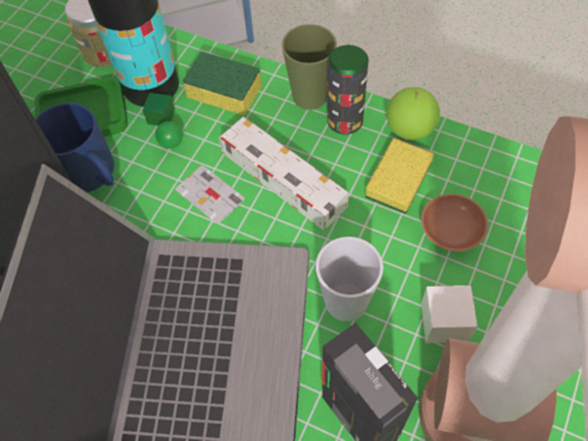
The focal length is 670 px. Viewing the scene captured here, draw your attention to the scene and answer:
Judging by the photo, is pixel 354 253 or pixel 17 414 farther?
pixel 354 253

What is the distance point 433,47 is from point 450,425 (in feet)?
5.302

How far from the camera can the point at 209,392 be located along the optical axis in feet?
2.560

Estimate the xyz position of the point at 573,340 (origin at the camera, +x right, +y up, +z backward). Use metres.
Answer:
(0.182, -0.078, -0.435)

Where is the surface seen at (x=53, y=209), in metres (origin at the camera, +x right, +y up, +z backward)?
(-0.268, 0.012, -0.748)

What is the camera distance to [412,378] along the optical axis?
793 millimetres

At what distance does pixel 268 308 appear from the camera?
2.728ft

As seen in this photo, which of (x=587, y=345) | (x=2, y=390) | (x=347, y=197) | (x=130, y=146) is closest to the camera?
(x=587, y=345)

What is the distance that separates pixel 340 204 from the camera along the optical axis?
34.80 inches

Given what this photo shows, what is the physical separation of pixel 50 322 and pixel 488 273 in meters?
0.529

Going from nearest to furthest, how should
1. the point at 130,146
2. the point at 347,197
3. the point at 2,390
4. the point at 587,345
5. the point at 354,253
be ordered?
the point at 587,345
the point at 2,390
the point at 354,253
the point at 347,197
the point at 130,146

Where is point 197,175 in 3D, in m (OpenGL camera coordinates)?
(-0.137, 0.063, -0.947)

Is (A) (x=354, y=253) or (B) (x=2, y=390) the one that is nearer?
(B) (x=2, y=390)

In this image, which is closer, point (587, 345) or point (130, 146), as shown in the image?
point (587, 345)

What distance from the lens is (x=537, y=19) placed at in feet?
6.924

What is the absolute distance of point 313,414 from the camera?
77.7cm

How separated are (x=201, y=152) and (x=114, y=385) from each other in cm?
35.4

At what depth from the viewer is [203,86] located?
97.9cm

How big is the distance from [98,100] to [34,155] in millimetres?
297

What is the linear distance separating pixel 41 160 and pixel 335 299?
1.204 feet

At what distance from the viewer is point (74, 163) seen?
34.68 inches

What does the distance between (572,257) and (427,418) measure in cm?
45.4

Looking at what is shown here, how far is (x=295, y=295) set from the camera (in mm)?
839
